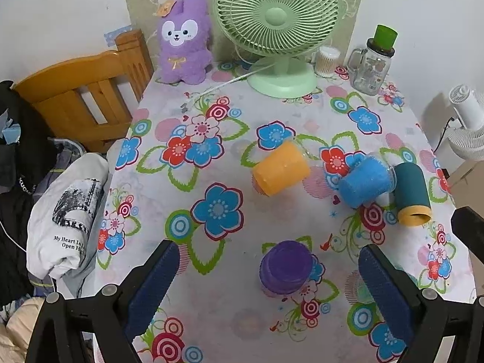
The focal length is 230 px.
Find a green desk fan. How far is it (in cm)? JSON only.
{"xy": [276, 4], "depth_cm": 28.1}
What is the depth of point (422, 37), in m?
0.50
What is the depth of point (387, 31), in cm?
39.3
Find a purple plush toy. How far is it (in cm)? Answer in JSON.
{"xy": [183, 33], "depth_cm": 41.9}
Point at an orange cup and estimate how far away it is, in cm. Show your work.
Pixel: (284, 168)
Edges: (270, 153), (293, 184)
Apparent span = √((293 - 270)² + (184 - 153)²) = 39 px
Actual span ≈ 5.8 cm
Distance = focal length · actual span / apparent span = 230 · 5.8 / 39 = 34.2 cm
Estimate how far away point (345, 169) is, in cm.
41.3
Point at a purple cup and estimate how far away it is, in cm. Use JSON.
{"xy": [284, 269], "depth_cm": 24.1}
